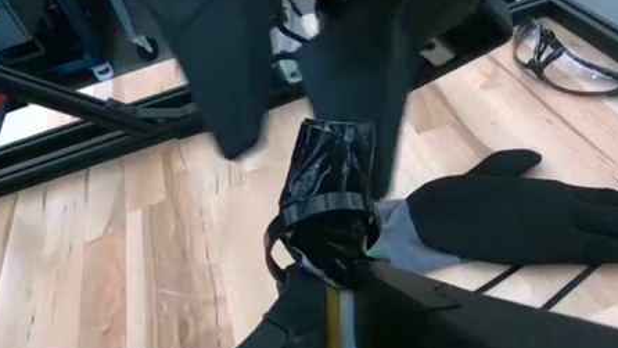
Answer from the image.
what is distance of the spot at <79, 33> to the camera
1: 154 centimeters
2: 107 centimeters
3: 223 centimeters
3

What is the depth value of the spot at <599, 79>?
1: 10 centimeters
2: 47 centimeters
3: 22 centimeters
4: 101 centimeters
2

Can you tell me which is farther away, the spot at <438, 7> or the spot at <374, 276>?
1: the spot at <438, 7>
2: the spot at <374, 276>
1

